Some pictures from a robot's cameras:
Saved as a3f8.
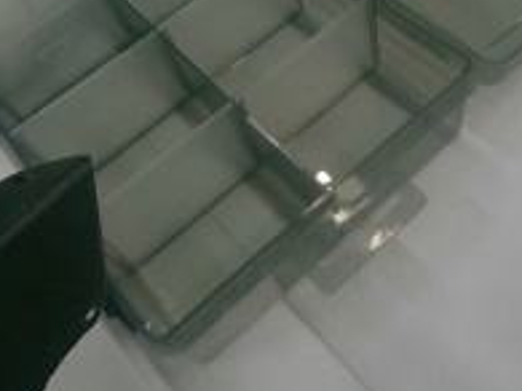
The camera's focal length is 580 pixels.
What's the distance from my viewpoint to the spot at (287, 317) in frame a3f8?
Roughly 8.0 inches from the viewpoint.
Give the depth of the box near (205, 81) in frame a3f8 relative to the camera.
Close to 8.2 inches.
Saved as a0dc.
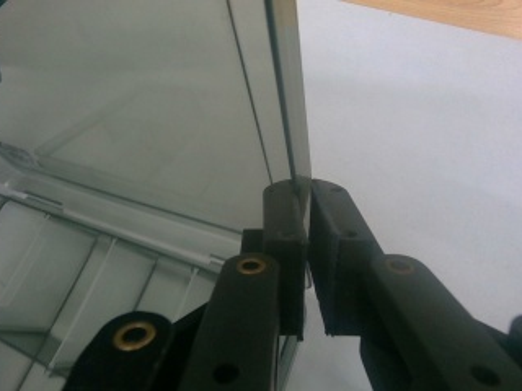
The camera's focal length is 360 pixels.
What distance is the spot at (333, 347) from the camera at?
Somewhere near 6.7 inches.
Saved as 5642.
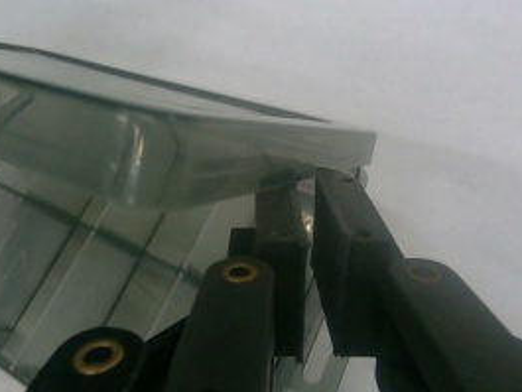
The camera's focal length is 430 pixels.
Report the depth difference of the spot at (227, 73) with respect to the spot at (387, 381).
It's 7.3 inches deeper.
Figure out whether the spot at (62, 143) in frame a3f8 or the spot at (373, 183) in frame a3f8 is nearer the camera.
the spot at (373, 183) in frame a3f8
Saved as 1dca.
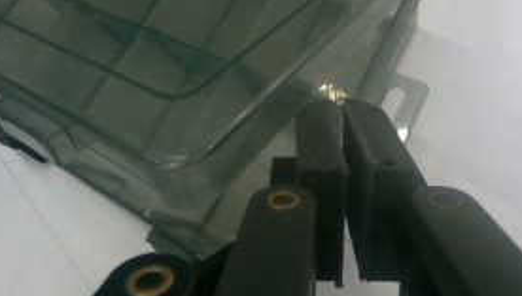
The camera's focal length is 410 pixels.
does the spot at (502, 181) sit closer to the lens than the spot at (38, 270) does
yes
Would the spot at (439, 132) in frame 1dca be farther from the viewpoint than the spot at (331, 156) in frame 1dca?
yes
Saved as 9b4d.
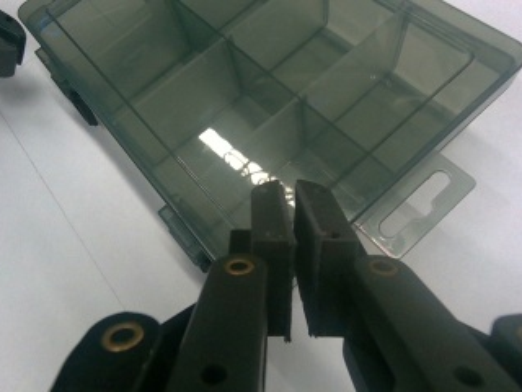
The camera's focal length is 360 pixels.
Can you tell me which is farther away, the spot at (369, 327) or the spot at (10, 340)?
The spot at (10, 340) is deeper.
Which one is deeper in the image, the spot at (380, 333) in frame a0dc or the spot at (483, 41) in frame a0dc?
The spot at (483, 41) in frame a0dc lies farther out.
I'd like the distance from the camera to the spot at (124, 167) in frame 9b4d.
Maybe 7.6 inches.
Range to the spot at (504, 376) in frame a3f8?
Roughly 7.0 inches from the viewpoint.
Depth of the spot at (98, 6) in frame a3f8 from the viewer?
Roughly 10.0 inches from the viewpoint.
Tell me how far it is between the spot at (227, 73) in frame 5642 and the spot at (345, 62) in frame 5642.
It comes to 2.8 inches.
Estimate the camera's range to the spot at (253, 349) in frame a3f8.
About 7.9 inches from the camera.
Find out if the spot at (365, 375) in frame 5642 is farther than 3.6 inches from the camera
yes
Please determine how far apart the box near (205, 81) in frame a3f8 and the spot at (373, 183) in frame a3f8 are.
That's roughly 2.9 inches.
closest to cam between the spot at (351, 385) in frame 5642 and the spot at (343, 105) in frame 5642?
Looks like the spot at (351, 385) in frame 5642.
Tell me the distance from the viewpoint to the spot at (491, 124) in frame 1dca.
Roughly 6.2 inches from the viewpoint.
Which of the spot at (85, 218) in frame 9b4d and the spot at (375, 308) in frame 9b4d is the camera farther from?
The spot at (85, 218) in frame 9b4d is further.
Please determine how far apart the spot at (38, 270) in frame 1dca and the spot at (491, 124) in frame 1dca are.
The distance is about 8.5 inches.
